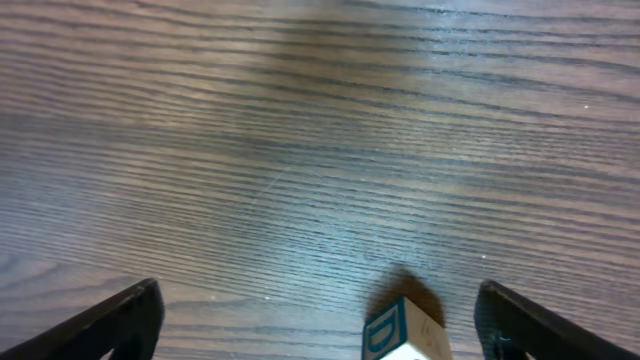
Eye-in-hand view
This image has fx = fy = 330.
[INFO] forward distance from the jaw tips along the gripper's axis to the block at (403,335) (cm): 2.7
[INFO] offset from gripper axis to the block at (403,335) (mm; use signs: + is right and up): [37, -49]
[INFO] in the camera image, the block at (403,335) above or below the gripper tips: below
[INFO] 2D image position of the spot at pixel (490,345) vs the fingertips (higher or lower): lower
